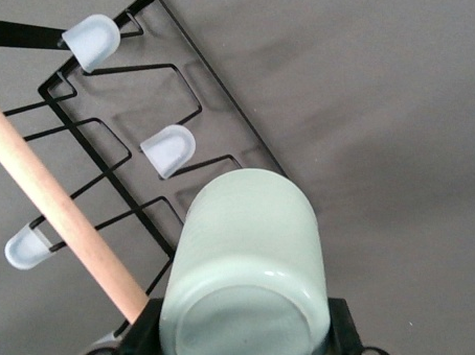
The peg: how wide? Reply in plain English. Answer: Something like 2.5 cm.
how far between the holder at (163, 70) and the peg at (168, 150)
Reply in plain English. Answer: Somewhere around 16.4 cm.
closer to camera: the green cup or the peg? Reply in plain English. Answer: the green cup
